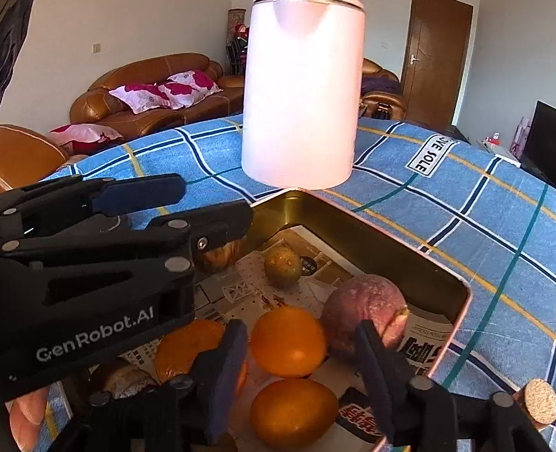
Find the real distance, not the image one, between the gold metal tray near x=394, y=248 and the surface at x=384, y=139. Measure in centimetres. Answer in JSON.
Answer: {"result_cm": 25.7}
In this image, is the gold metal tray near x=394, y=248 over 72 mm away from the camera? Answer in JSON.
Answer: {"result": true}
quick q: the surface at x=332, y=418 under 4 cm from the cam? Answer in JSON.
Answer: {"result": false}
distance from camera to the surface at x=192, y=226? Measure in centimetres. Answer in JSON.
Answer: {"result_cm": 10.5}
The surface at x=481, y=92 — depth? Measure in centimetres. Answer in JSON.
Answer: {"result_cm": 257.1}
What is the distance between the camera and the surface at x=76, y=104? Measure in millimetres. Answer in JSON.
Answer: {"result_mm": 1775}
